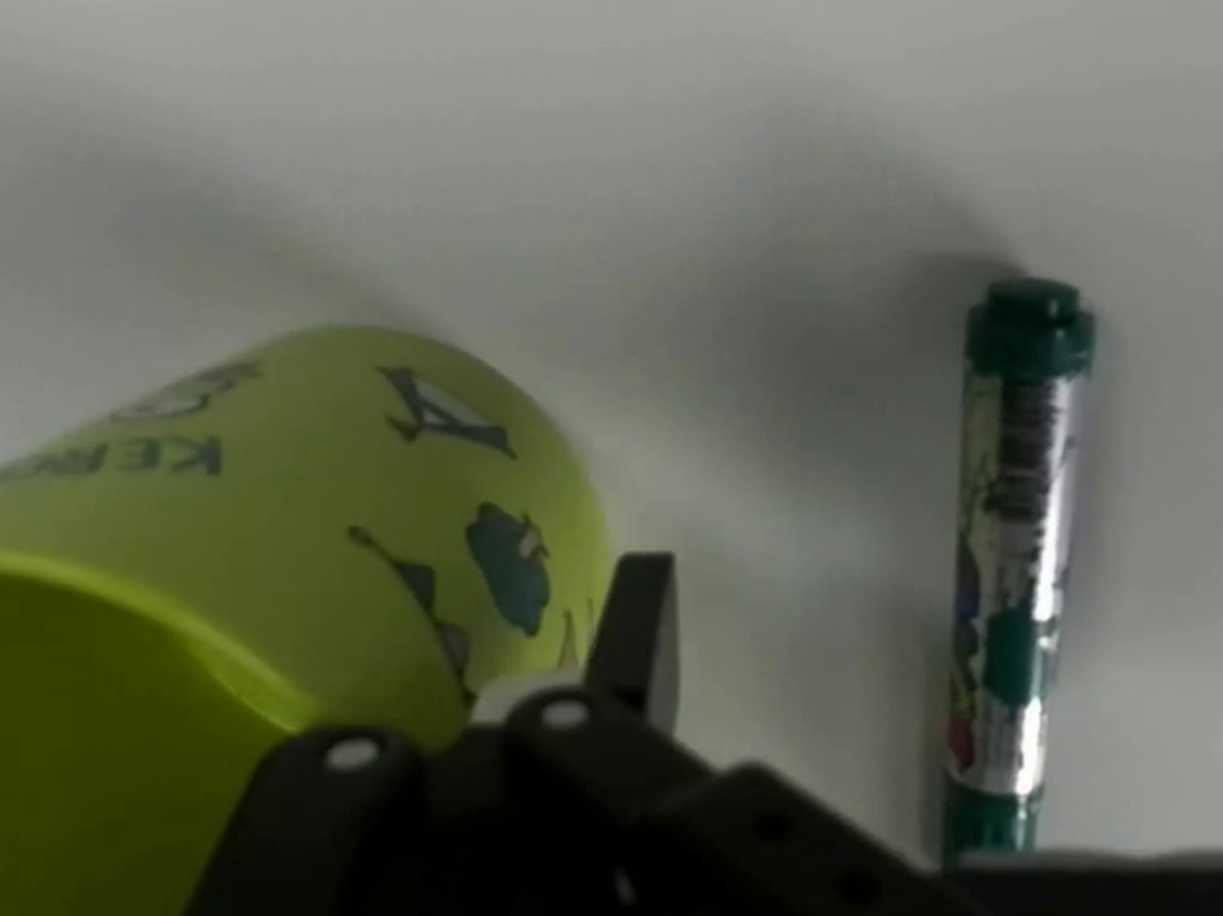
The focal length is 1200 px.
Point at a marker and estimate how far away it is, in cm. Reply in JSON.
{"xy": [1015, 564], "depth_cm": 19.2}
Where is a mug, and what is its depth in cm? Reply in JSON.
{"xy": [271, 514], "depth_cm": 14.0}
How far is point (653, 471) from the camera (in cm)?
20.6
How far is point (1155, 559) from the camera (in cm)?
20.6
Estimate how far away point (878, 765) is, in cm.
22.4
